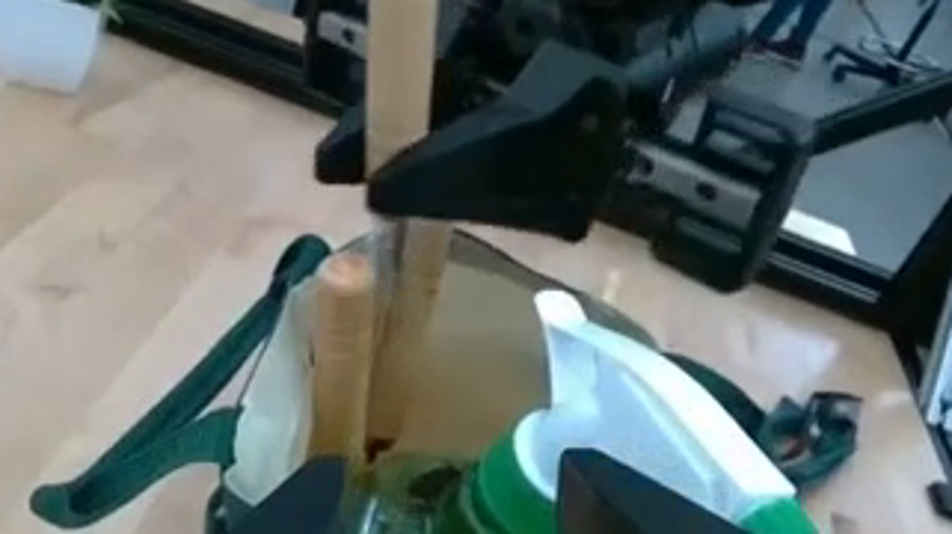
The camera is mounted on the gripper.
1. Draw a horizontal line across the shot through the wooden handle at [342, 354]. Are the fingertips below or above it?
below
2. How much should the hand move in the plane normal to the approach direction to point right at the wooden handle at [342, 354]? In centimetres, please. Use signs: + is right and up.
(-1.5, -4.7)
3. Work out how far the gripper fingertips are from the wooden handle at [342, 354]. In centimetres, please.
16.3
